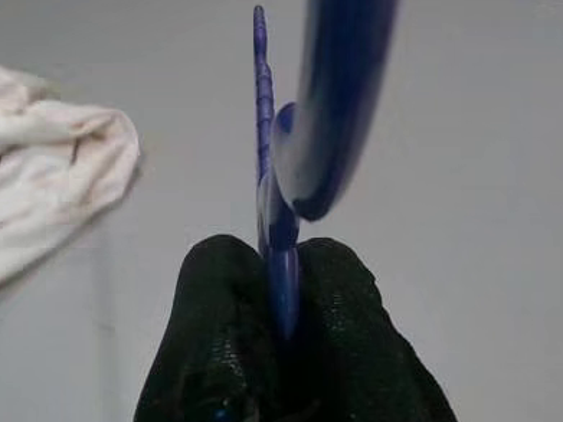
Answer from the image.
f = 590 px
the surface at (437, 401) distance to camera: 6.4 cm
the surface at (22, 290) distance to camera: 27.6 cm
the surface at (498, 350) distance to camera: 23.6 cm
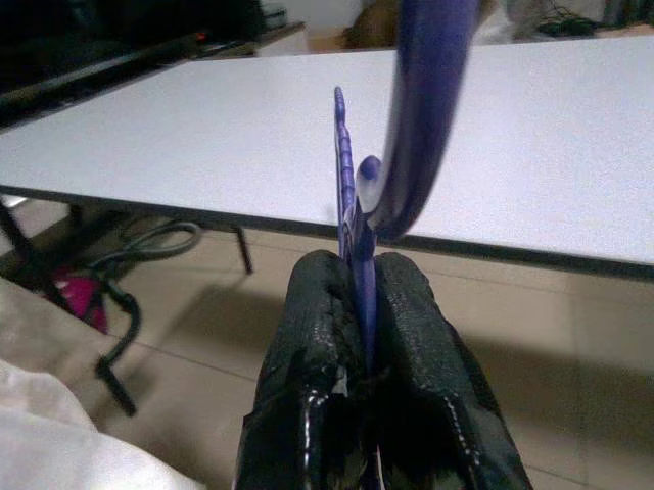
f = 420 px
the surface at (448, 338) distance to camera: 6.5 cm
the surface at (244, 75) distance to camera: 82.9 cm
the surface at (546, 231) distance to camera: 27.5 cm
